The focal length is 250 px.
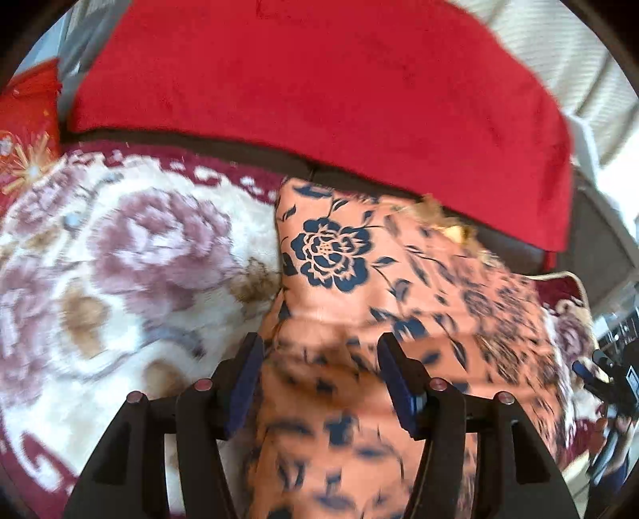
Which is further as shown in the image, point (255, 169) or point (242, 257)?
point (255, 169)

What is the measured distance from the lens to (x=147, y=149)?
241 millimetres

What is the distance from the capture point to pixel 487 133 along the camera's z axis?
0.309 metres

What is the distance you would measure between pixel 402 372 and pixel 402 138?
0.342m

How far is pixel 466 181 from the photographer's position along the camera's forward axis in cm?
33.9

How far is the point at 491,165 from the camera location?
1.084 feet

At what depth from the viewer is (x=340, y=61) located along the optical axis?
260 millimetres

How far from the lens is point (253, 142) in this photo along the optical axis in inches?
11.59

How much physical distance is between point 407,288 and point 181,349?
0.170 meters

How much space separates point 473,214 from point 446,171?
9.5 centimetres

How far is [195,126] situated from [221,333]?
293 mm

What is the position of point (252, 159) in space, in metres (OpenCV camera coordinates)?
(-0.092, -0.155, 0.306)

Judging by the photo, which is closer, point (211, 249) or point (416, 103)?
point (211, 249)

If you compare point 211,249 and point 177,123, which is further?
point 177,123

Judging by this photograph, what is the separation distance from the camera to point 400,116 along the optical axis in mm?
299

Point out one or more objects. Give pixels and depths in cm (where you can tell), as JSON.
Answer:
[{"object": "plush flowered seat cover", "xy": [120, 260], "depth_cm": 14.1}, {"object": "red patterned pillow", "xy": [28, 132]}, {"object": "red cushion cover", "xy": [320, 80], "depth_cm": 27.0}]

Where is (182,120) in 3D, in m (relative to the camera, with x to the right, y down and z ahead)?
(-0.196, -0.216, 0.261)

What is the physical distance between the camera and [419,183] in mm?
337
